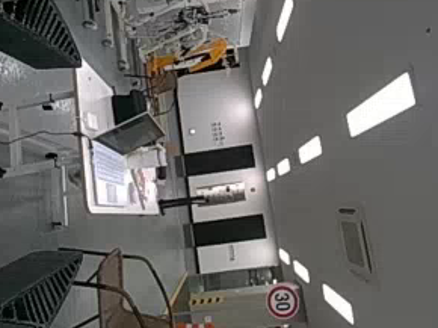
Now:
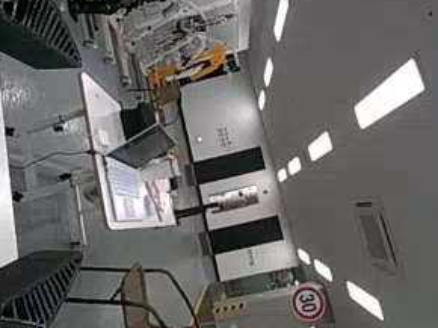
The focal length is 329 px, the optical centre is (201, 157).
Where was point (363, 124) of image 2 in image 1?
[353, 132]
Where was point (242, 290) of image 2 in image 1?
[220, 285]
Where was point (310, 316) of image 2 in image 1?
[283, 315]
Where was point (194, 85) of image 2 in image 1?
[191, 77]
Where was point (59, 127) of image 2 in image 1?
[48, 106]
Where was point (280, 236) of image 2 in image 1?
[263, 235]
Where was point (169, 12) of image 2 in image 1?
[173, 1]
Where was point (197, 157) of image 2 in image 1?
[188, 149]
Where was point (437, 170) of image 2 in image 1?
[419, 183]
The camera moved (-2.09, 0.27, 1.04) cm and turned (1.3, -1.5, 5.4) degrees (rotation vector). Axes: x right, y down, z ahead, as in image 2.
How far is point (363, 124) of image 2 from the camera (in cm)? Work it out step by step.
In image 1: (353, 132)
Lens distortion: small
Without the rotation = (353, 132) rotated by (-1.3, 1.5, -5.4) degrees = (361, 124)
Parallax in x = 361 - 363 = -2 px, too small to triangulate
Estimated depth ~ 352.0 cm
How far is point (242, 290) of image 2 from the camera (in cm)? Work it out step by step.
In image 1: (220, 285)
Lens distortion: small
Without the rotation = (220, 285) rotated by (-1.3, 1.5, -5.4) degrees = (241, 291)
Parallax in x = 241 - 242 = -1 px, too small to triangulate
Estimated depth ~ 967.6 cm
